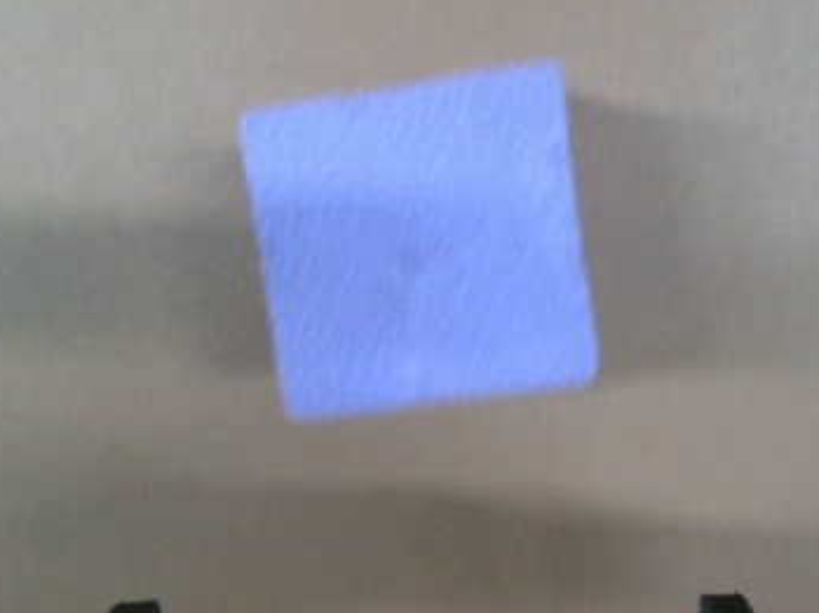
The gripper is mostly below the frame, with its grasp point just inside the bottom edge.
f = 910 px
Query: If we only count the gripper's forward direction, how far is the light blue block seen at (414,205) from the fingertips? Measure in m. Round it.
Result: Roughly 0.01 metres.
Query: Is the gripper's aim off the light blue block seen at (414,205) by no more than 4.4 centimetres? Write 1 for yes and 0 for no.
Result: 0
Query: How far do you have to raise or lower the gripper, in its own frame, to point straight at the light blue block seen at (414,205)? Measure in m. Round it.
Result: 0.07 metres up.
